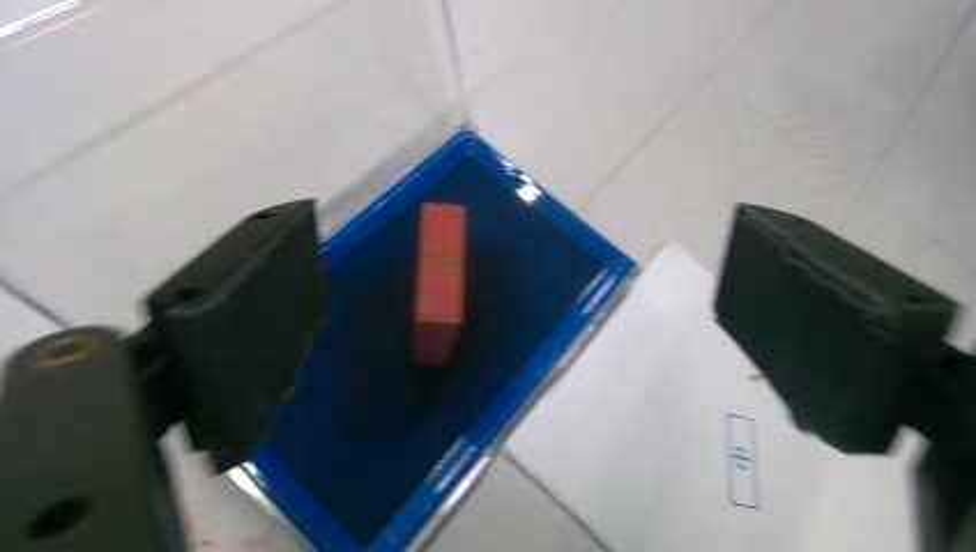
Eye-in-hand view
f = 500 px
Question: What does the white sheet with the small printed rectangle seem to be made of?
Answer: It seems to be made of paper.

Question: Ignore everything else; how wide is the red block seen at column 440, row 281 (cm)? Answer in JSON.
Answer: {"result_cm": 1.2}

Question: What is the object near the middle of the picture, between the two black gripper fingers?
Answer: A red rectangular block

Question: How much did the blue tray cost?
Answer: I can't tell the tray's price from the photo.

